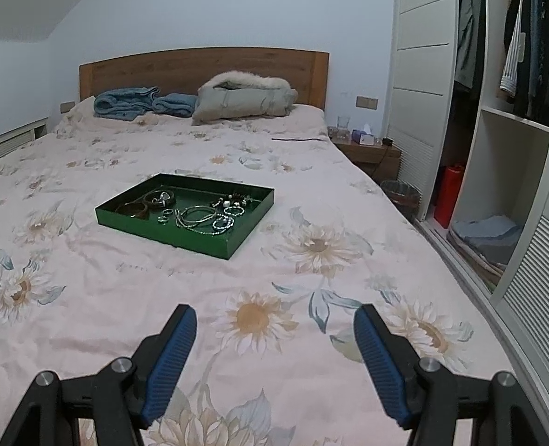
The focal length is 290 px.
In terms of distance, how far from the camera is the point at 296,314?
32.2cm

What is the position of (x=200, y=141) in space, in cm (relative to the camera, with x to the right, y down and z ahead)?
(-30.7, -33.9, 112.7)

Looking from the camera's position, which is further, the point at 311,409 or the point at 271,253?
the point at 271,253

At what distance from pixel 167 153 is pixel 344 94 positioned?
57.38 inches

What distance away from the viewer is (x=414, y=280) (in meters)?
0.384

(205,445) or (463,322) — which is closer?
(205,445)

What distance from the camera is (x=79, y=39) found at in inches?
59.72

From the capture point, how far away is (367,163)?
171.2 cm

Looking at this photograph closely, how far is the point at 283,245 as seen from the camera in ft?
1.487

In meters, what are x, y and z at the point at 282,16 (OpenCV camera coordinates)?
(0.054, -1.429, 1.594)

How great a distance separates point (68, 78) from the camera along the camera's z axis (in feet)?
5.441

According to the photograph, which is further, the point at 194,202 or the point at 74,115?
the point at 74,115

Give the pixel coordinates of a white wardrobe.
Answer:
(512,113)

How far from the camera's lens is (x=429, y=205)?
1.504m

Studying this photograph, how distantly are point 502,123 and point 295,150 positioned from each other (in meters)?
1.082

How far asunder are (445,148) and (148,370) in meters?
1.625

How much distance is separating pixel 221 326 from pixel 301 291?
0.371 ft

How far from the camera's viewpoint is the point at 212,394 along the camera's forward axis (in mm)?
228
